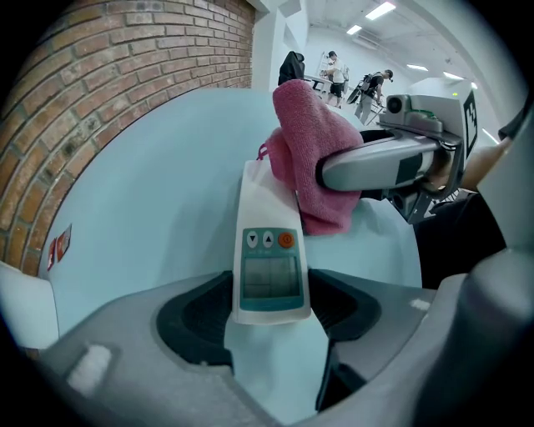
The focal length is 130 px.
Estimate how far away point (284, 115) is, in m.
0.092
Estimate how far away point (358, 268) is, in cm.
11.3
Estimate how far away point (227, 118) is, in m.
0.238
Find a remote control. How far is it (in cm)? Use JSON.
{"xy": [269, 251], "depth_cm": 9.6}
